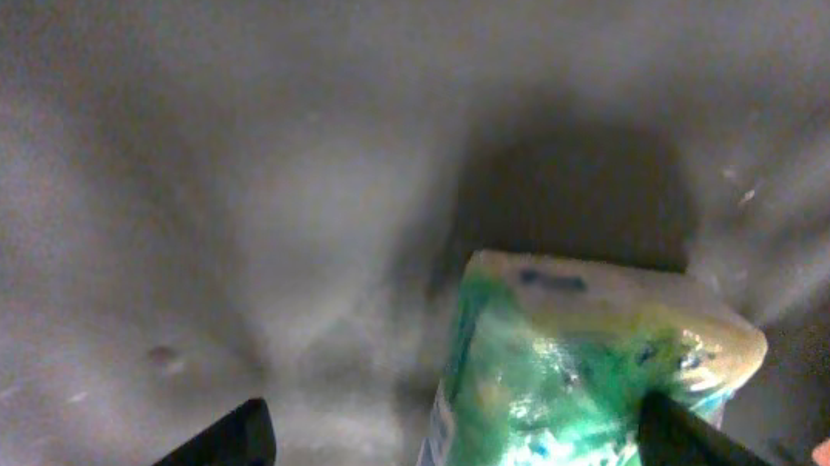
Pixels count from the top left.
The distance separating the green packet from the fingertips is 3 cm.
